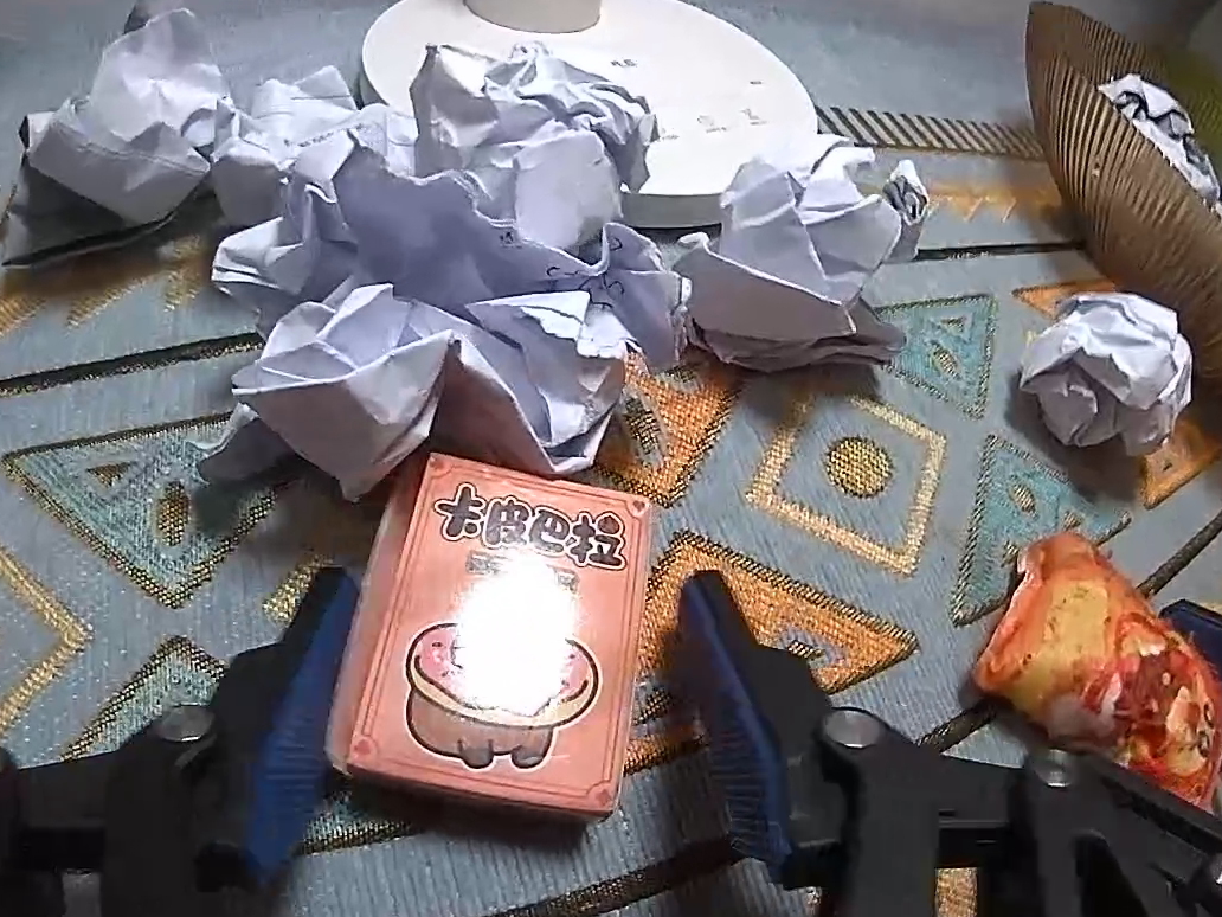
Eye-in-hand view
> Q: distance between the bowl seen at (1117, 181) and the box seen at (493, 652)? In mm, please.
That's roughly 242 millimeters.
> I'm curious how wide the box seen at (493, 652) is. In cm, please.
4.4 centimeters or so.
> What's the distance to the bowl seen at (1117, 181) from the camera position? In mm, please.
That's 173 millimeters.
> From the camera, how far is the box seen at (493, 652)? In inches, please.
About 4.1 inches.
